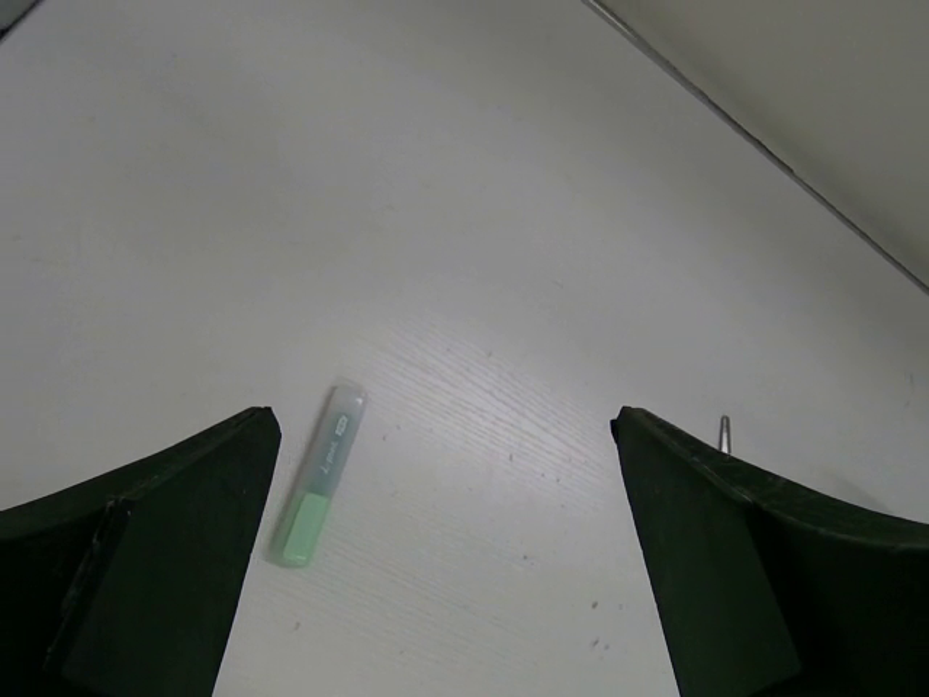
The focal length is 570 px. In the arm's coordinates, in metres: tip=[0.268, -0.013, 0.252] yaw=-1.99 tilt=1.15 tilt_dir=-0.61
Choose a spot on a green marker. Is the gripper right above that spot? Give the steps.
Green marker: pixel (320, 477)
Where the gripper would land: (318, 458)
Error right in the picture ≈ 0.001 m
Error up in the picture ≈ -0.012 m
Picture right, in the arm's axes = (cos(yaw), sin(yaw)) = (cos(-1.99), sin(-1.99)) = (-0.407, -0.913)
Picture up, in the arm's axes = (-sin(yaw), cos(yaw)) = (0.913, -0.407)
Move = error right × picture right + error up × picture up = 0.001 × (-0.407, -0.913) + (-0.012) × (0.913, -0.407) = (-0.011, 0.004) m
New position = tip + move = (0.268, -0.013) + (-0.011, 0.004) = (0.257, -0.009) m
Length of the move = √((-0.011)² + 0.004²) = 0.012 m
Lined up (within 0.02 m)? 0.012 < 0.02, so yes
